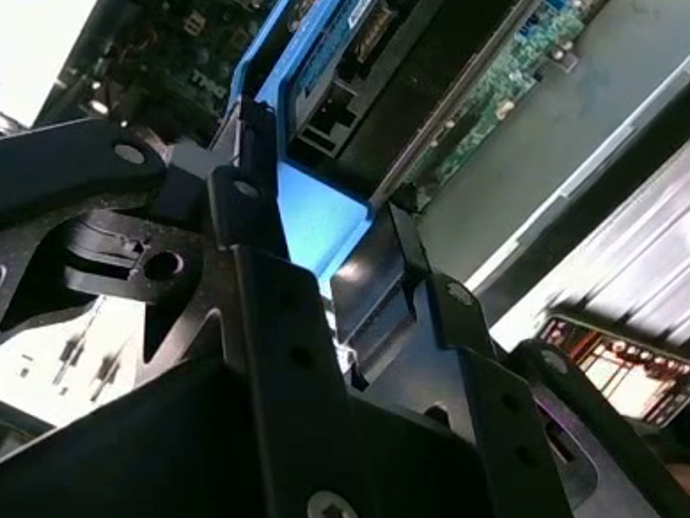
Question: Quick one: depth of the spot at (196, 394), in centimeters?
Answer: About 7.9 cm.

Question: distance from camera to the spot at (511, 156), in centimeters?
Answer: The depth is 45.1 cm.

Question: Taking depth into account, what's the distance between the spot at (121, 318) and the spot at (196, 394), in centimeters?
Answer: Looks like 53.4 cm.

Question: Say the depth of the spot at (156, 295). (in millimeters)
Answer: Roughly 111 mm from the viewpoint.

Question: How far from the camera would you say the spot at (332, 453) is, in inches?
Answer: About 2.9 in from the camera.

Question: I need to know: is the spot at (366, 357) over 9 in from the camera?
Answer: No.

